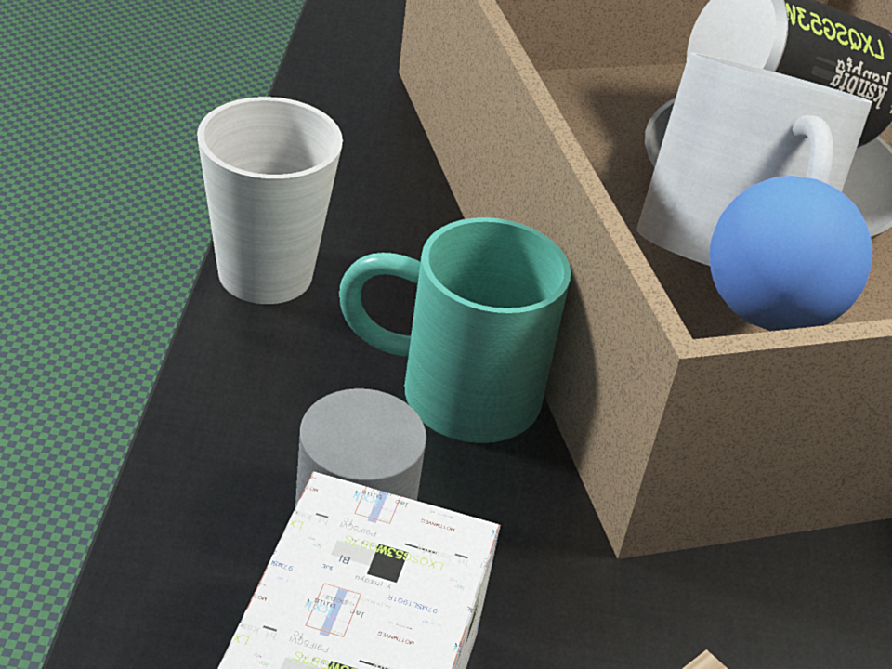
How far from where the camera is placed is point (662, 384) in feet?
1.76

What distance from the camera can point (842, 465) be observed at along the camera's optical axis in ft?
1.96

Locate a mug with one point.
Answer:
(467,343)

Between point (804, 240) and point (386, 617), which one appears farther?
point (804, 240)

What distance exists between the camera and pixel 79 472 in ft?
5.54

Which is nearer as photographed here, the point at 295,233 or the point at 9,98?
the point at 295,233

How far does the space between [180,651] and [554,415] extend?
0.706 ft

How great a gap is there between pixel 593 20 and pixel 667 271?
21.3cm

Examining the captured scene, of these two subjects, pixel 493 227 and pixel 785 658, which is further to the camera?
pixel 493 227

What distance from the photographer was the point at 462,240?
63.8 centimetres

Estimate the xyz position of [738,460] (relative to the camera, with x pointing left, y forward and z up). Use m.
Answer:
(-0.122, 0.573, -0.053)

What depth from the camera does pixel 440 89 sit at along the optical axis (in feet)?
2.60

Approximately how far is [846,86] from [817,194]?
8.70 inches

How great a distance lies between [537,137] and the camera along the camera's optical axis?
645mm

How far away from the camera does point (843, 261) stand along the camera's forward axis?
55.1 cm

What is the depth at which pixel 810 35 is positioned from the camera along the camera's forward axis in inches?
28.80

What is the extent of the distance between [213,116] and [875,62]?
367mm

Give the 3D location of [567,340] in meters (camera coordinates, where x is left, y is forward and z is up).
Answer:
(-0.056, 0.632, -0.003)
